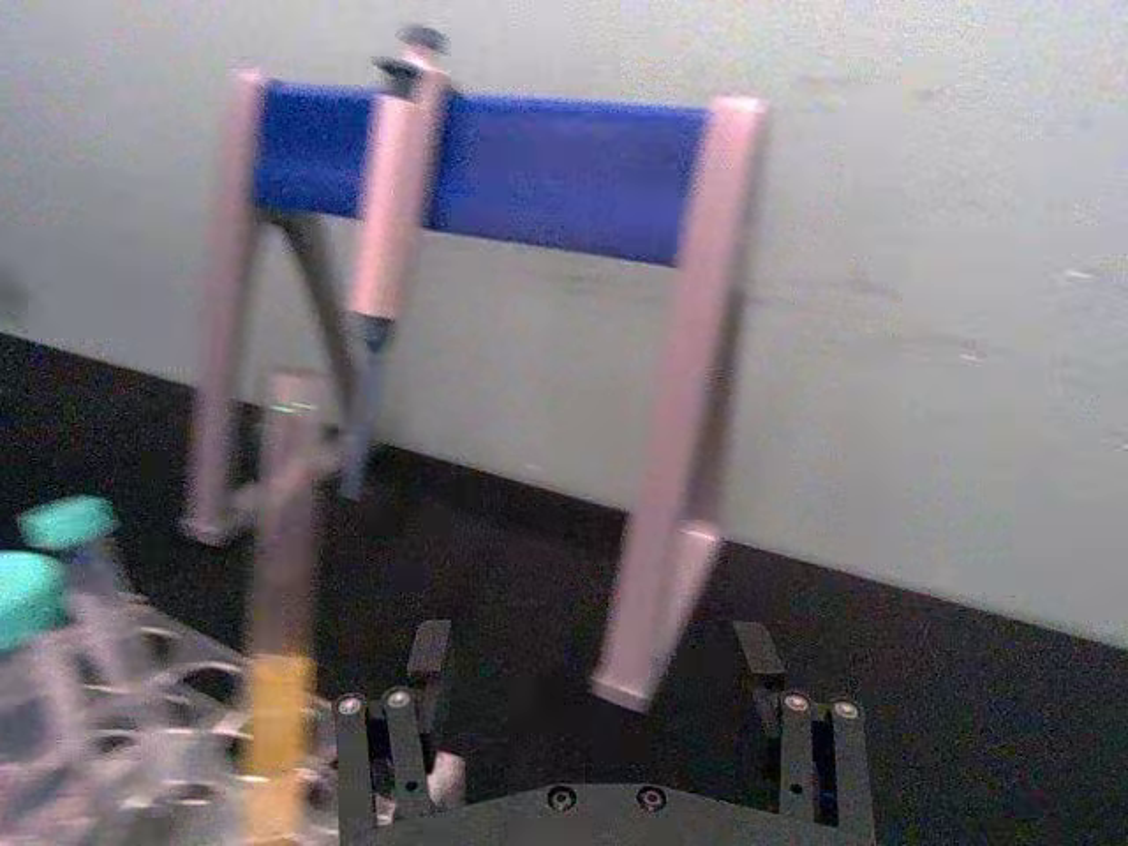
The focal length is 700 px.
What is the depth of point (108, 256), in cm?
65.4
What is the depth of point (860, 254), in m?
0.388
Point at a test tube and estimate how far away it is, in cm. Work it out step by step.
Pixel: (279, 651)
Edges: (250, 606), (312, 608)
Size in pixels = √((312 − 250)² + (608 − 606)²) = 62 px
Real size ≈ 1.9 cm
Distance = focal length × real size / size in pixels = 700 × 1.9 / 62 = 21.5 cm
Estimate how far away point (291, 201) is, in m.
0.384
